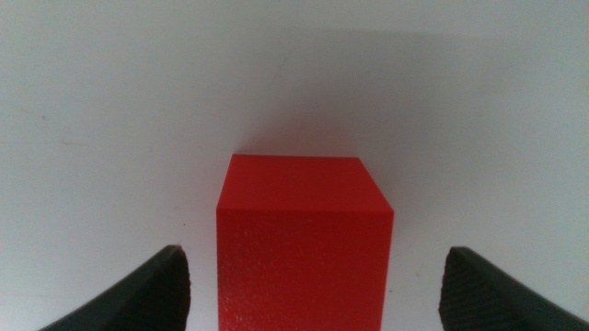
In this image, the depth of the spot at (511, 159) is roughly 162 mm.
In this image, the depth of the red cube near (304, 248) is roughly 112 mm.
In this image, the depth of the spot at (508, 175) is roughly 163 mm.
In this image, the depth of the spot at (63, 154) is roughly 153 mm.
In this image, the depth of the spot at (302, 253) is roughly 112 mm.
In this image, the depth of the spot at (339, 38) is roughly 147 mm.
A straight line from the red cube near (304, 248) to the spot at (57, 127) would be 102 mm long.
